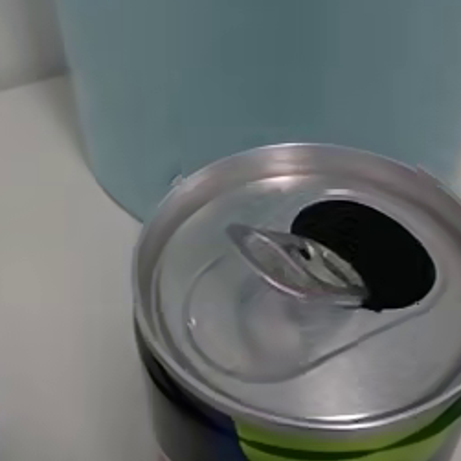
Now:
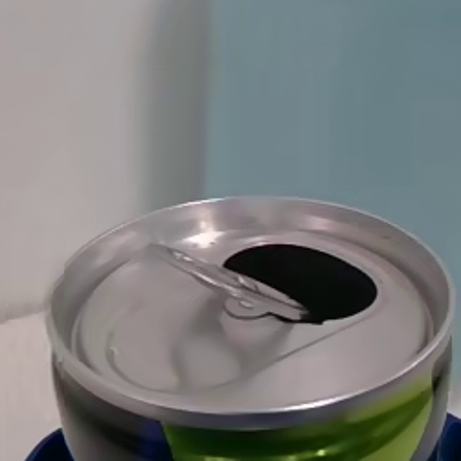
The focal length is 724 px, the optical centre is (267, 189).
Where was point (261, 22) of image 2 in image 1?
out of view
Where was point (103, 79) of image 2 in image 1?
out of view
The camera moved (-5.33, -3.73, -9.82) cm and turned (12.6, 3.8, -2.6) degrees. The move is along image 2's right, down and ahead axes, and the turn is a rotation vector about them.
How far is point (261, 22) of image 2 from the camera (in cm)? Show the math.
In image 1: out of view, so can't triangulate
Estimated depth ≈ 25.1 cm
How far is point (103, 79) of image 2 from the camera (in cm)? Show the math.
In image 1: out of view, so can't triangulate
Estimated depth ≈ 34.1 cm
